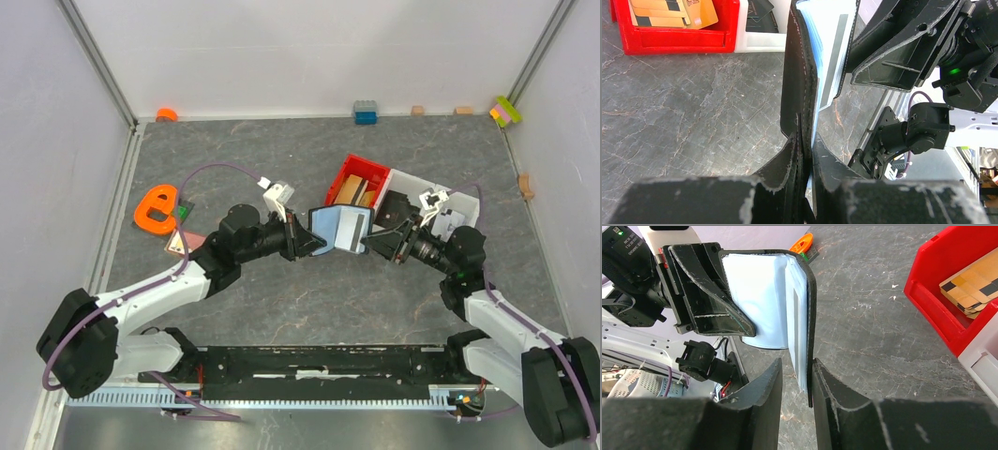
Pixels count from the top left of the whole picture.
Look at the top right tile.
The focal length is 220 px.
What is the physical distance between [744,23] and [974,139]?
0.42 meters

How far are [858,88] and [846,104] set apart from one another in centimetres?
7.2

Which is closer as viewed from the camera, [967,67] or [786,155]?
[786,155]

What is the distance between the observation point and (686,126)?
10.52 inches

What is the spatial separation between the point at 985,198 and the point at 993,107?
353.5cm

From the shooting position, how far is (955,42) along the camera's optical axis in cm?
21.8

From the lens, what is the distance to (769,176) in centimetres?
7.6

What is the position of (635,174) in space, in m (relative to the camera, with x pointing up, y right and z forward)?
(-0.064, -0.168, 0.227)

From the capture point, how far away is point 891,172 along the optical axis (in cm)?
49.2

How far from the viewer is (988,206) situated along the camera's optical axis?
2.83 metres

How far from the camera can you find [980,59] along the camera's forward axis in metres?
0.22

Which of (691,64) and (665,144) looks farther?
(691,64)

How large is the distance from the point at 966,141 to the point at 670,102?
0.47m

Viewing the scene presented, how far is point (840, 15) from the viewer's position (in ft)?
0.53

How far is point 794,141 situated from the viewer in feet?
0.39

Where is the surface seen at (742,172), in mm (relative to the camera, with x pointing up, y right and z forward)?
(-80, -77, 292)

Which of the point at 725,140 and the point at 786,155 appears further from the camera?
the point at 725,140
